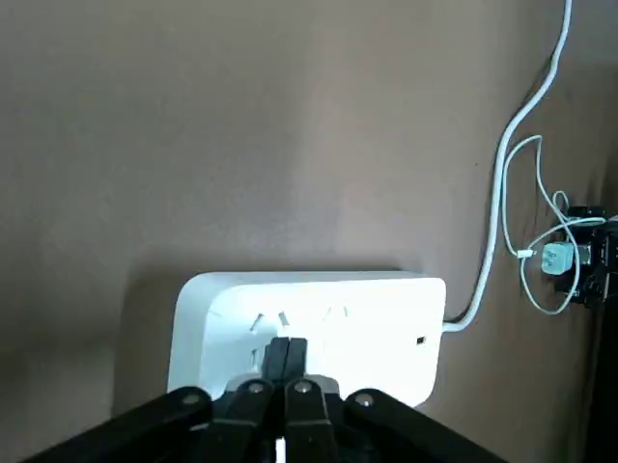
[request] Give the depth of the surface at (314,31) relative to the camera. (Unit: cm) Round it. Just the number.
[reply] 19
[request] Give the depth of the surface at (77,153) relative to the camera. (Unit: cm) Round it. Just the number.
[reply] 13
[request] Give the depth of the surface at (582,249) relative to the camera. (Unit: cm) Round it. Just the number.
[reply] 52
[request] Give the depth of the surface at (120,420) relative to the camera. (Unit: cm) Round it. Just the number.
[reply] 9
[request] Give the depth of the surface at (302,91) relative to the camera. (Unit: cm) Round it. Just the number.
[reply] 19
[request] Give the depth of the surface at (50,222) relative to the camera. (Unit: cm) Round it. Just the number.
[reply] 12
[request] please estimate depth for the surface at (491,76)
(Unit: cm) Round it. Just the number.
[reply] 35
